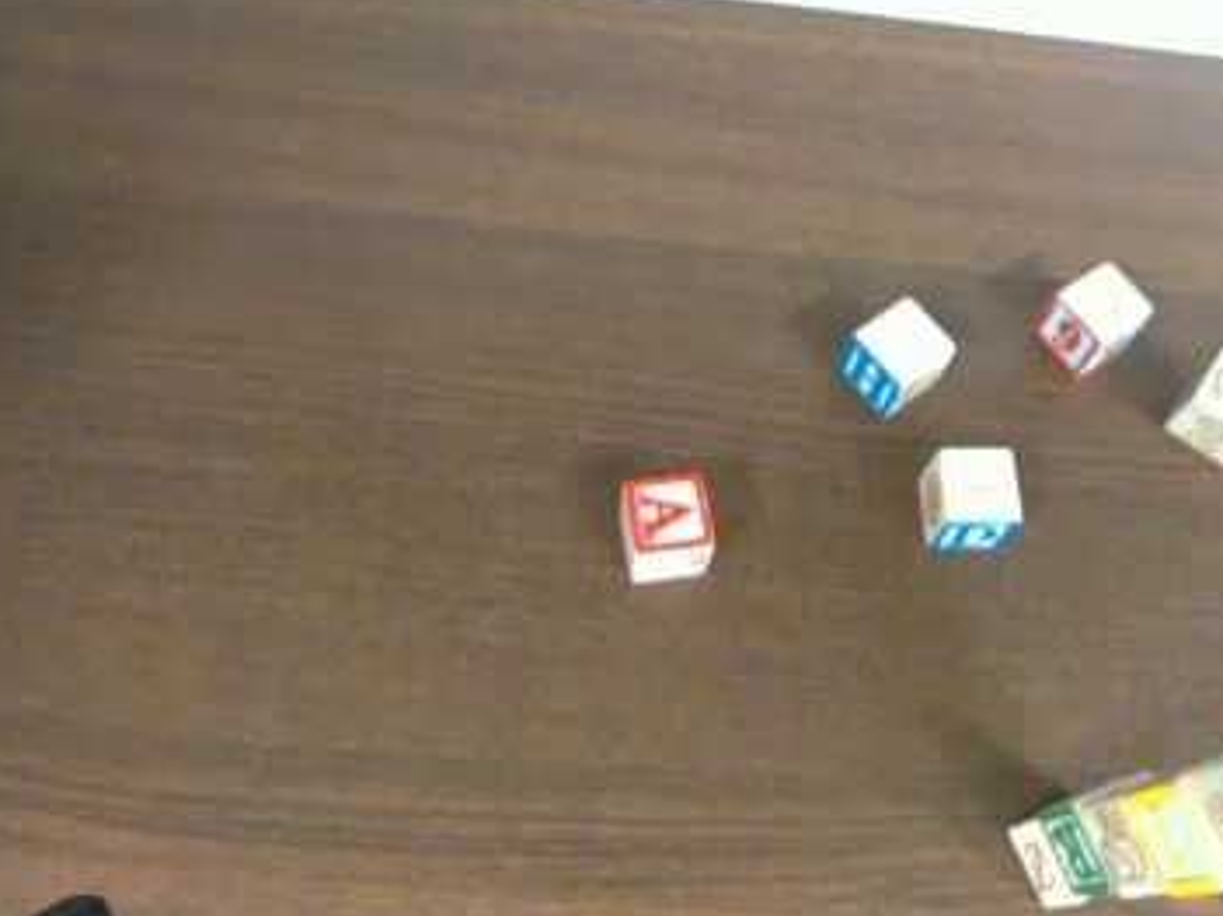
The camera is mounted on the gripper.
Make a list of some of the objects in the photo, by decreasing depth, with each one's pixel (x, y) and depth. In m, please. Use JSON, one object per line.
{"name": "white letter cube", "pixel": [1092, 318], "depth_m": 0.468}
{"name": "white letter cube", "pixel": [900, 353], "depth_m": 0.452}
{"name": "white letter cube", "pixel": [970, 499], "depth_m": 0.432}
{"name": "white letter cube", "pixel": [667, 524], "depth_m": 0.416}
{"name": "white letter cube", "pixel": [1127, 865], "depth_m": 0.341}

